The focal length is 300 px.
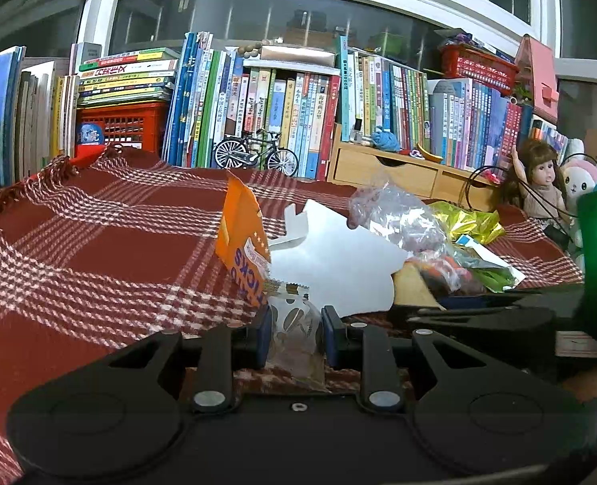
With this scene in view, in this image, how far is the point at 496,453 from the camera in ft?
0.118

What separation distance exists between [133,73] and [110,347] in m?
0.581

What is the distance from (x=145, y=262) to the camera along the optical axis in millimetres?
242

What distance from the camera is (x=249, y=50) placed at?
557 mm

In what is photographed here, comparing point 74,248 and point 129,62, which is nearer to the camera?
point 74,248

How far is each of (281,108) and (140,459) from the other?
25.65 inches

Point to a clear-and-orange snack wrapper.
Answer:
[245,240]

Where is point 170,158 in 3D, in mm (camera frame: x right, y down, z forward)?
(-272, -179, 577)

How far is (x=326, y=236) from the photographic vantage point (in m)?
0.279

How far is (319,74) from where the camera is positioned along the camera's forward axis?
1.823 ft

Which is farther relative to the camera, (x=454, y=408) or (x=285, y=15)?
(x=285, y=15)

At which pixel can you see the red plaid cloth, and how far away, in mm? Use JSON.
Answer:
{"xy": [101, 248], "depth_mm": 244}

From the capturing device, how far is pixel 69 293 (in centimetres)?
18.1

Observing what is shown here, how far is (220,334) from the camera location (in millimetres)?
89

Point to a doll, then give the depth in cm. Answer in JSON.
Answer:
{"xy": [541, 180], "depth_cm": 50.0}

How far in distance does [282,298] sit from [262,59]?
58.1 centimetres

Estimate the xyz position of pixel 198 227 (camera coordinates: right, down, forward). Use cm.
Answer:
(-11.0, -1.7, 31.7)

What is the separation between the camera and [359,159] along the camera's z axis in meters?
0.607

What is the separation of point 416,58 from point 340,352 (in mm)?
965

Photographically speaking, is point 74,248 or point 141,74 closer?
point 74,248
